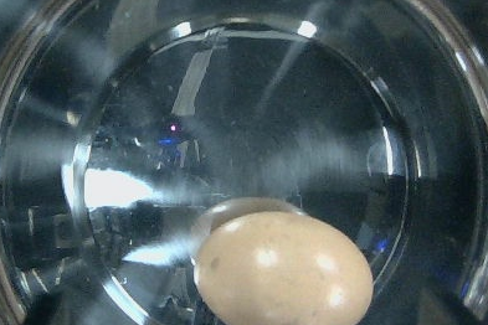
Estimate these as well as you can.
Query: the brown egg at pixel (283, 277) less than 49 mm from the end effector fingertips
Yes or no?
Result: Yes.
